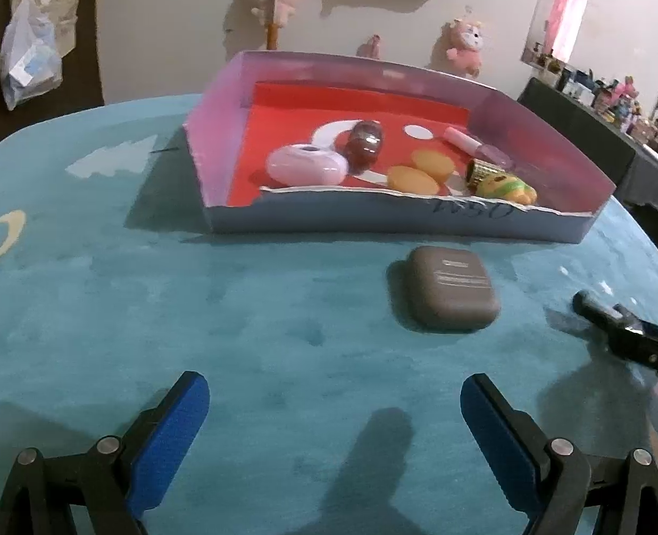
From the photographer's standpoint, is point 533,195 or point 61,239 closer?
point 61,239

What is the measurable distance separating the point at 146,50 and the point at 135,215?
1.19 m

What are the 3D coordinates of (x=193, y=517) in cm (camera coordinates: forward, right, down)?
(8.6, -5.0, 9.0)

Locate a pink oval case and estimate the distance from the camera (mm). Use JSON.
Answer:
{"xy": [307, 165], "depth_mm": 199}

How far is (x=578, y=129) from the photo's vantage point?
0.93 metres

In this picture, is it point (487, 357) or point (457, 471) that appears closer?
point (457, 471)

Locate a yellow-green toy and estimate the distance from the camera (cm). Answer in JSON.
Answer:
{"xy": [506, 188], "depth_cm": 20.7}

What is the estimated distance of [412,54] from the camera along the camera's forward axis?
3.530 ft

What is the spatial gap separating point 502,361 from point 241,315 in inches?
5.29

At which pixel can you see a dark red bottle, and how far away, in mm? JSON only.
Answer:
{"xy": [364, 143], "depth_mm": 238}

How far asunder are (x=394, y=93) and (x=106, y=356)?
1.202 ft

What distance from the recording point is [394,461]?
0.11 m

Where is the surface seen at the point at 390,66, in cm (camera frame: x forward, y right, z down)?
(31.4, 6.8, -22.6)

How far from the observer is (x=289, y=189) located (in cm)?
15.5

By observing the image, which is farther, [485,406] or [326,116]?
[326,116]

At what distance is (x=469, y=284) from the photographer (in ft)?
0.52

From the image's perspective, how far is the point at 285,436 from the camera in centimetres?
11.4

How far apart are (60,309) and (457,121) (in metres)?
0.42

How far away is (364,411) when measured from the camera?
0.12m

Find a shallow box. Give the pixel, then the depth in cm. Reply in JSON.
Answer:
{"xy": [379, 220], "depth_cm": 18.7}

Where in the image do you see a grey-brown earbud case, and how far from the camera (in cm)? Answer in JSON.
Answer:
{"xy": [448, 287], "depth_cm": 15.5}

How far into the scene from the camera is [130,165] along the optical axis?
0.763 ft
